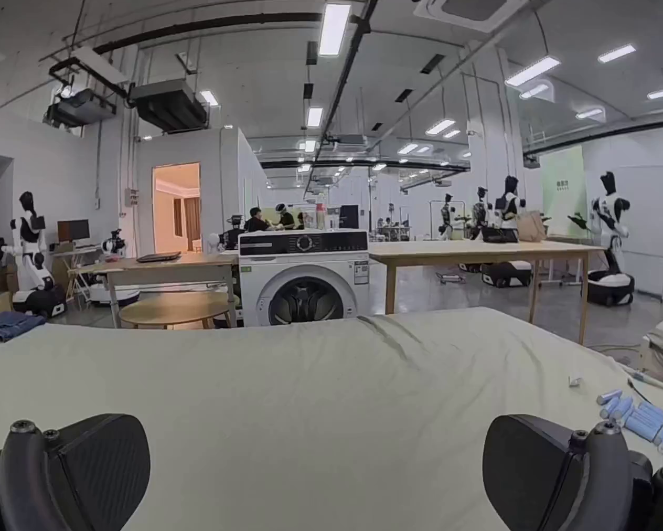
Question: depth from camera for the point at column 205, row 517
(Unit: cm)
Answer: 22.3

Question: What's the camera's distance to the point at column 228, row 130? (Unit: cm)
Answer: 577.5

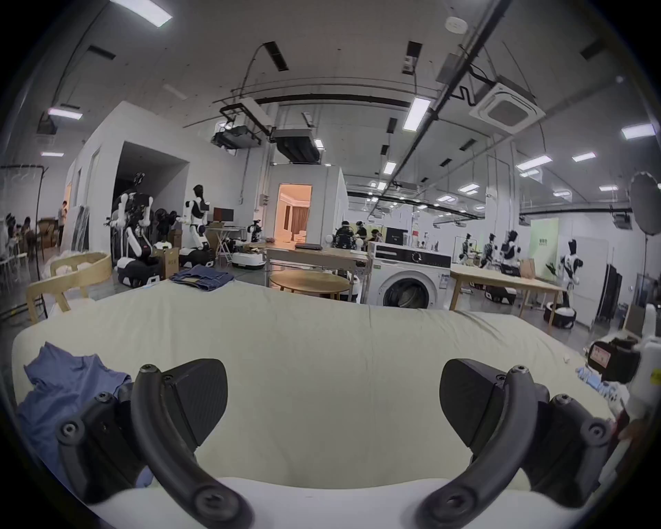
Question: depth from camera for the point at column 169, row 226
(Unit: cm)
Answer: 321.0

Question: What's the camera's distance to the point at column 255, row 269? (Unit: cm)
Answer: 381.5

